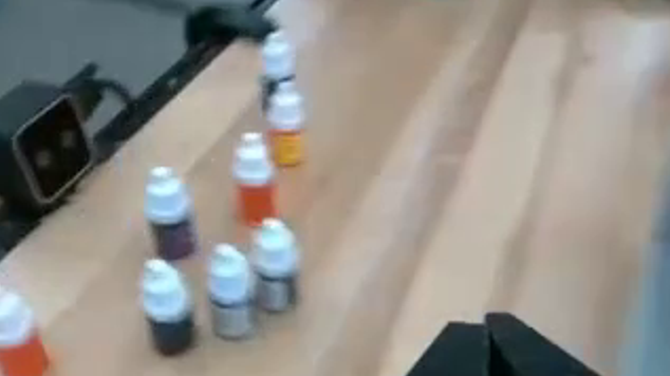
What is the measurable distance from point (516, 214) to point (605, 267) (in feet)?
0.182

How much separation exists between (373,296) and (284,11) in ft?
0.912

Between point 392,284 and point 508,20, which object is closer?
point 392,284

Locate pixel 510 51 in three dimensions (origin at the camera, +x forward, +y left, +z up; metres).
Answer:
(0.501, -0.130, 0.100)

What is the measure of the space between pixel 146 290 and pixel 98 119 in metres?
0.152

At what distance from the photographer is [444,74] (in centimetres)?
47.3

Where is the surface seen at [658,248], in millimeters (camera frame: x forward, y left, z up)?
(345, -171, -32)

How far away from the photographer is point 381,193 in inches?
15.00

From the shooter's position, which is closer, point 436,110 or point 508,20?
point 436,110

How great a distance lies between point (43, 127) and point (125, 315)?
3.89 inches

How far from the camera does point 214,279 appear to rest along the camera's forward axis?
28.7 centimetres

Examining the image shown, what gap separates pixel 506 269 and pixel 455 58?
0.201 metres

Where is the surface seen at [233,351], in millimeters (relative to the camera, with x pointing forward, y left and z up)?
(302, 43, -71)

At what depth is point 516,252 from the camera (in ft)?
1.147

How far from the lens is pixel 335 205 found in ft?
1.223

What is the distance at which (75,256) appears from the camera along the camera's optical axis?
34.2 cm

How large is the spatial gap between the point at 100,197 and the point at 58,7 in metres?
1.873

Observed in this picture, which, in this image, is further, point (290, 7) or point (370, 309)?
point (290, 7)

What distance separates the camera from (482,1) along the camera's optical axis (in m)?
0.560

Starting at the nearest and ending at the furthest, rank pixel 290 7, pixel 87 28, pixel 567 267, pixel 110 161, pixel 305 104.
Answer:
1. pixel 567 267
2. pixel 110 161
3. pixel 305 104
4. pixel 290 7
5. pixel 87 28

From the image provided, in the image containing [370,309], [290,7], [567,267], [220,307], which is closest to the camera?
[220,307]

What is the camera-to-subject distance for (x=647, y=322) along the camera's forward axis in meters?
0.315

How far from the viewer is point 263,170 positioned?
344 millimetres
